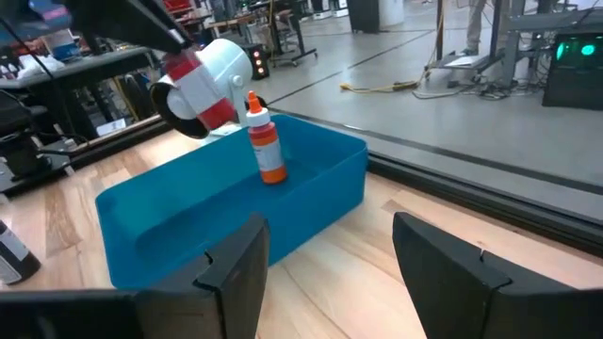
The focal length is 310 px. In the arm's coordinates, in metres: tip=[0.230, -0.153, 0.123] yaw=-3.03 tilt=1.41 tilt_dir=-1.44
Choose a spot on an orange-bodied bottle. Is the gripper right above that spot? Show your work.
Orange-bodied bottle: pixel (268, 145)
Spot straight below the gripper: below the image
Gap right in the image ≈ -0.064 m
Gap up in the image ≈ 0.260 m
Image right, in the arm's axes = (cos(yaw), sin(yaw)) = (cos(-3.03), sin(-3.03)) = (-0.994, -0.111)
Image up, in the arm's axes = (-sin(yaw), cos(yaw)) = (0.111, -0.994)
Move = gap right × image right + gap up × image up = -0.064 × (-0.994, -0.111) + 0.260 × (0.111, -0.994) = (0.092, -0.251) m
Target = tip + move = (0.230, -0.153) + (0.092, -0.251) = (0.322, -0.404) m
Distance to move = √(0.092² + (-0.251)²) = 0.267 m
Lined up (within 0.02 m)? 0.267 ≥ 0.02, so no
